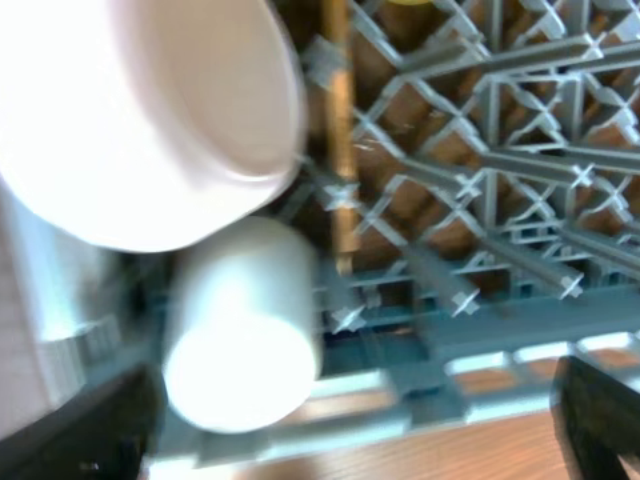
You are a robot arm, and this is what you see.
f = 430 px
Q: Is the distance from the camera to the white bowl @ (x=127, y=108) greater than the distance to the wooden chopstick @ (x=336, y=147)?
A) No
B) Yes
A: A
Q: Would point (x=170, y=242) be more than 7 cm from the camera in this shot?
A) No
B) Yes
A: B
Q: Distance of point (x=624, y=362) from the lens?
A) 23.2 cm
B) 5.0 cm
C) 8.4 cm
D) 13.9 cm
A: A
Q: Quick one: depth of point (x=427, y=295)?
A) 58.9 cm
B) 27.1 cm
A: B
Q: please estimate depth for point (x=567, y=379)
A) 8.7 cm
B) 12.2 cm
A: A
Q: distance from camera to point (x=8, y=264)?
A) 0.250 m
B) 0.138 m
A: A
